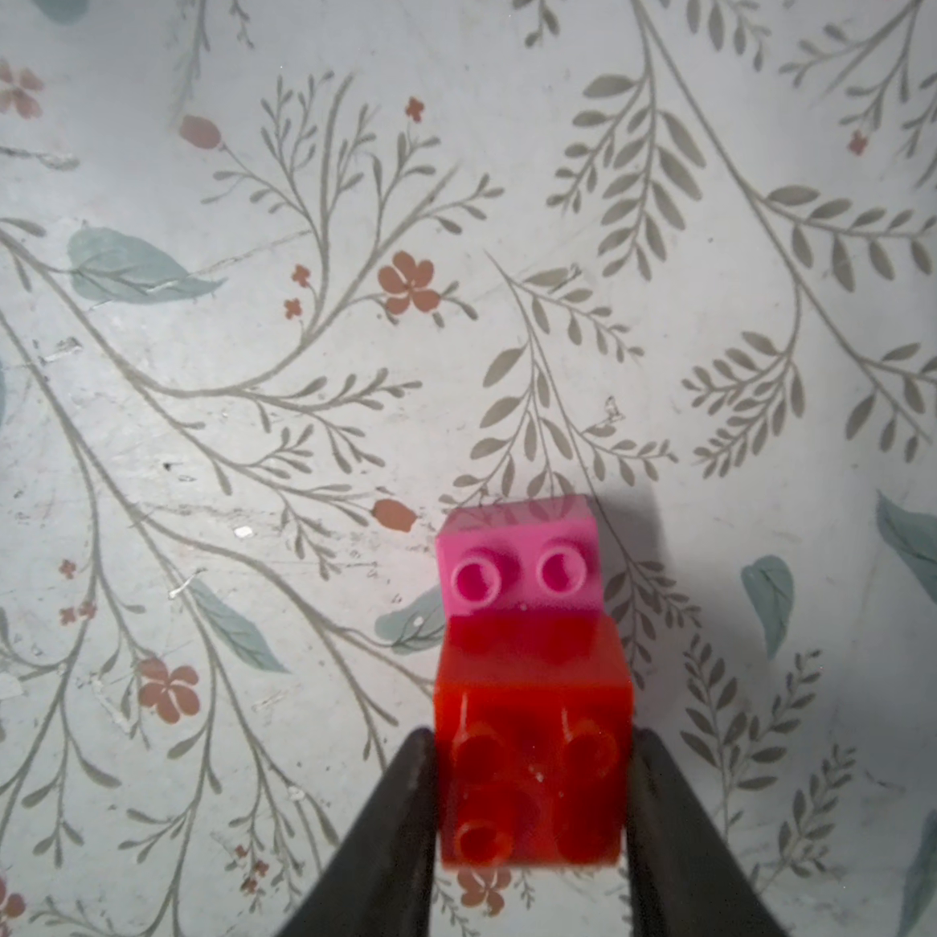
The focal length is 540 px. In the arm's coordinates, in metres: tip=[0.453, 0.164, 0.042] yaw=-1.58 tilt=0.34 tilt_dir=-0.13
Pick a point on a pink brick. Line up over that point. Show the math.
Pink brick: pixel (515, 552)
Where the gripper would land: (540, 762)
Gap right in the picture: about -0.004 m
Gap up in the picture: about 0.032 m
Picture right, in the arm's axes = (cos(yaw), sin(yaw)) = (cos(-1.58), sin(-1.58)) = (-0.009, -1.000)
Picture up, in the arm's axes = (-sin(yaw), cos(yaw)) = (1.000, -0.009)
Move = gap right * picture right + gap up * picture up = -0.004 * (-0.009, -1.000) + 0.032 * (1.000, -0.009) = (0.032, 0.004) m
Target = tip + move = (0.453, 0.164) + (0.032, 0.004) = (0.485, 0.168) m
Length of the move = sqrt(0.032^2 + 0.004^2) = 0.032 m
Lined up before moving (within 0.02 m)? 0.032 >= 0.02, so no
